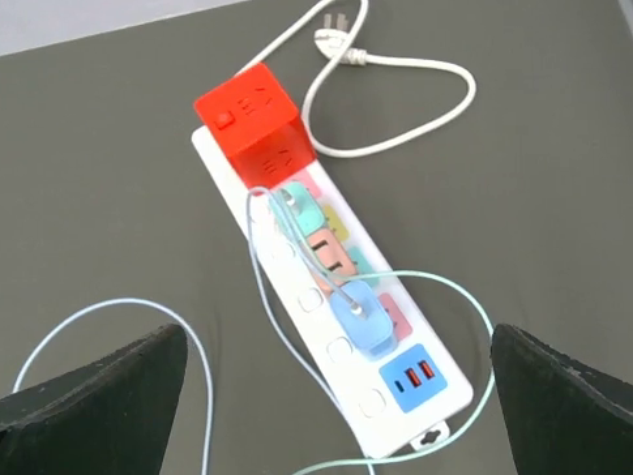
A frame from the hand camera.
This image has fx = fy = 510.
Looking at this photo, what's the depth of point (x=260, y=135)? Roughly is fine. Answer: About 36 cm.
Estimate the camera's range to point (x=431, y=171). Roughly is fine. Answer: About 41 cm.
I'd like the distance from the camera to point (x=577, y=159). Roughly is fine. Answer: About 39 cm.
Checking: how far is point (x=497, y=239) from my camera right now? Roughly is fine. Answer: About 38 cm.
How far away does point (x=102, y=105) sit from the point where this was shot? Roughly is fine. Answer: About 52 cm.
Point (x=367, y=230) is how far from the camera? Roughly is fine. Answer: About 41 cm.
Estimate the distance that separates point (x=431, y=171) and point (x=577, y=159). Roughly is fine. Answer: About 11 cm.
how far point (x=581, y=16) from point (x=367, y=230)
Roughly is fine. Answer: About 27 cm.
